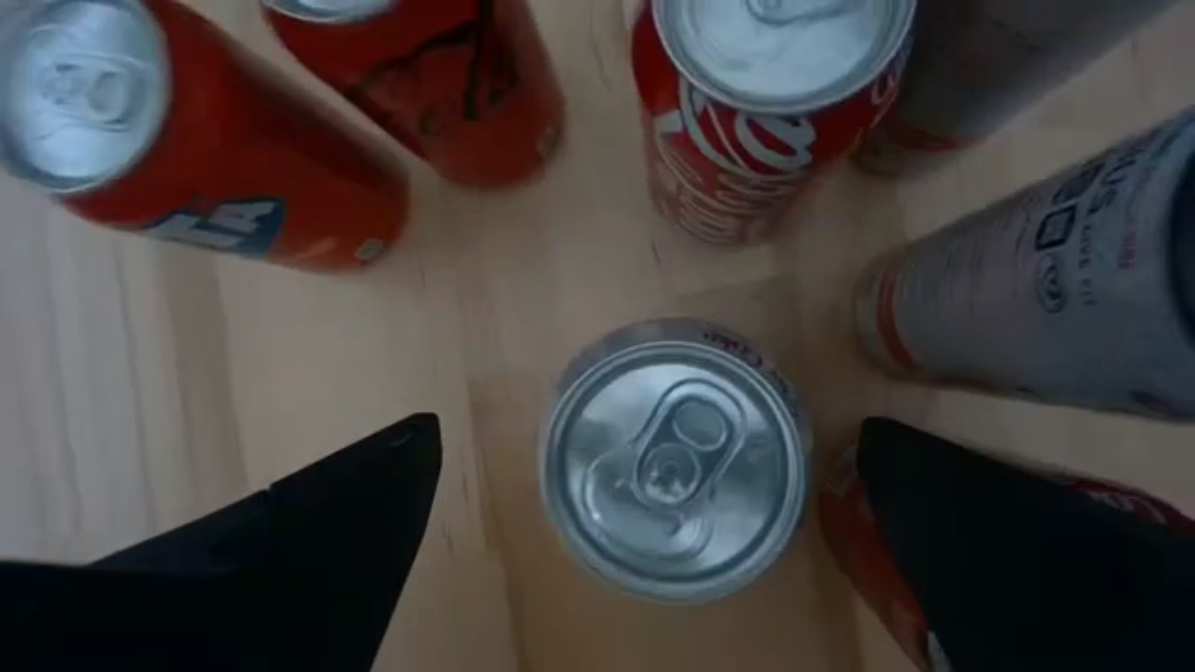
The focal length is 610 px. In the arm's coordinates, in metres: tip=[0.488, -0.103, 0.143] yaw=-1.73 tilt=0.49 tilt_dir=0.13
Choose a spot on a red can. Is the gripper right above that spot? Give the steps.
Red can: at (189, 152)
Going straight down, the gripper lands at: (663, 441)
Gap right in the picture ≈ -0.120 m
Gap up in the picture ≈ 0.073 m
Picture right, in the arm's axes = (cos(yaw), sin(yaw)) = (cos(-1.73), sin(-1.73)) = (-0.159, -0.987)
Picture up, in the arm's axes = (-sin(yaw), cos(yaw)) = (0.987, -0.159)
Move = gap right × picture right + gap up × picture up = -0.120 × (-0.159, -0.987) + 0.073 × (0.987, -0.159) = (0.091, 0.107) m
Goal = tip + move = (0.488, -0.103) + (0.091, 0.107) = (0.579, 0.004) m
Length of the move = √(0.091² + 0.107²) = 0.140 m
Lined up (within 0.02 m)? 0.140 ≥ 0.02, so no
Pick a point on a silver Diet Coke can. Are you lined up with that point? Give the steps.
Silver Diet Coke can: at (1031, 305)
Going straight down, the gripper lands at: (663, 441)
Gap right in the picture ≈ 0.074 m
Gap up in the picture ≈ 0.027 m
Picture right, in the arm's axes = (cos(yaw), sin(yaw)) = (cos(-1.73), sin(-1.73)) = (-0.159, -0.987)
Picture up, in the arm's axes = (-sin(yaw), cos(yaw)) = (0.987, -0.159)
Move = gap right × picture right + gap up × picture up = 0.074 × (-0.159, -0.987) + 0.027 × (0.987, -0.159) = (0.015, -0.077) m
Goal = tip + move = (0.488, -0.103) + (0.015, -0.077) = (0.503, -0.180) m
Length of the move = √(0.015² + (-0.077)²) = 0.078 m
Lined up (within 0.02 m)? 0.078 ≥ 0.02, so no
